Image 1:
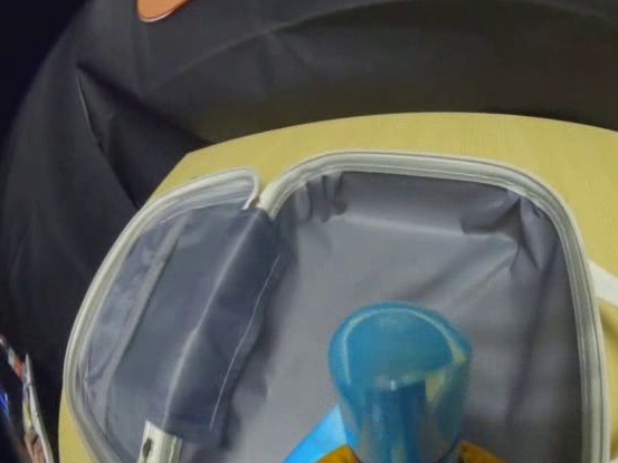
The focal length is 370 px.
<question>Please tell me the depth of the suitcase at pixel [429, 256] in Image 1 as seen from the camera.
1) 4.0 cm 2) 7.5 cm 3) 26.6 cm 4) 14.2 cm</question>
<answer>3) 26.6 cm</answer>
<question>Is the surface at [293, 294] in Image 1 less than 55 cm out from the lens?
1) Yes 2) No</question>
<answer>1) Yes</answer>
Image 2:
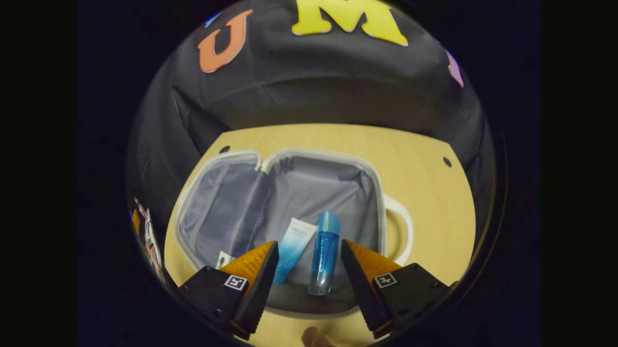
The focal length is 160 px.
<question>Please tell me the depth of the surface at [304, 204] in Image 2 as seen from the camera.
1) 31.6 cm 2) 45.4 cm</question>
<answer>1) 31.6 cm</answer>
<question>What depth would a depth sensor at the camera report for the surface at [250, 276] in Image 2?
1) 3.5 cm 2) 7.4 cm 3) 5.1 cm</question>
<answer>2) 7.4 cm</answer>
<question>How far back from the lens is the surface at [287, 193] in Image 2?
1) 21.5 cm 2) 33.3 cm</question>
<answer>2) 33.3 cm</answer>
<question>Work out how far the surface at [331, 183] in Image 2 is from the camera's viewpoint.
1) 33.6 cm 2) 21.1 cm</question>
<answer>1) 33.6 cm</answer>
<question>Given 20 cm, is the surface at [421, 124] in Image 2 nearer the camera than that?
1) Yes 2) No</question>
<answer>2) No</answer>
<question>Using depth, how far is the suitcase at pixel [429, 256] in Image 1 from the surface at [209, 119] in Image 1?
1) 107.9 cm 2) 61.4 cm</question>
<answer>2) 61.4 cm</answer>
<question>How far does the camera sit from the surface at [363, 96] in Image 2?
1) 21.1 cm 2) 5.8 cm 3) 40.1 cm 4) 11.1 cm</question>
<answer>3) 40.1 cm</answer>
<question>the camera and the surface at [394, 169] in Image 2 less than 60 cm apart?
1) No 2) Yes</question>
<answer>2) Yes</answer>
